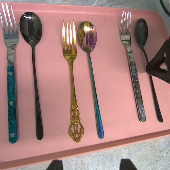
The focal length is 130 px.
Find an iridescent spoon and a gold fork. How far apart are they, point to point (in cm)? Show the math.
Iridescent spoon: at (87, 34), depth ≈ 24.7 cm
Gold fork: at (69, 40), depth ≈ 25.6 cm
Difference in the image plane ≈ 3.6 cm
Depth difference = 25.6 - 24.7 = 0.9 cm
Total distance = √(difference in the image plane² + depth difference²) = √(3.6² + 0.9²) = 3.7 cm
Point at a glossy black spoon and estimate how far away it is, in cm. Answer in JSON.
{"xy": [31, 26], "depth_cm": 23.3}
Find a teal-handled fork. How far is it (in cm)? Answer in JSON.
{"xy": [11, 54], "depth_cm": 22.7}
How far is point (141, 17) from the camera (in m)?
0.316
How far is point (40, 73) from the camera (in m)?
0.233
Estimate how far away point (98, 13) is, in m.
0.290
